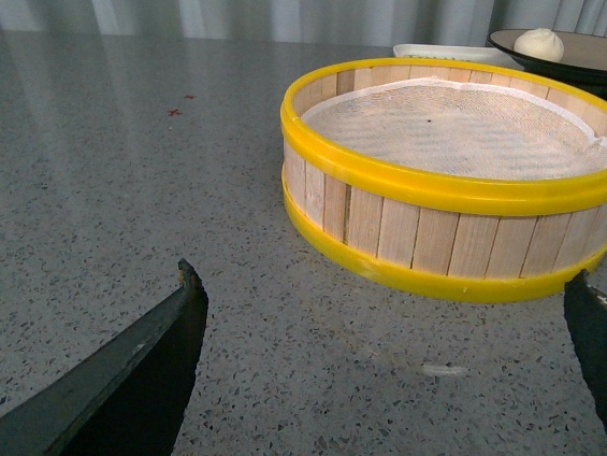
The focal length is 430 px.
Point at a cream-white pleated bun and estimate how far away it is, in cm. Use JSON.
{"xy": [540, 42], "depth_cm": 48.8}
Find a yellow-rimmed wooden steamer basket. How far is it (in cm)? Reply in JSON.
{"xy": [423, 232], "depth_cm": 19.5}
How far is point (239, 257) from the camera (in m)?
0.233
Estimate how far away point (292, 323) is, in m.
0.196
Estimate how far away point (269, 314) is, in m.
0.200
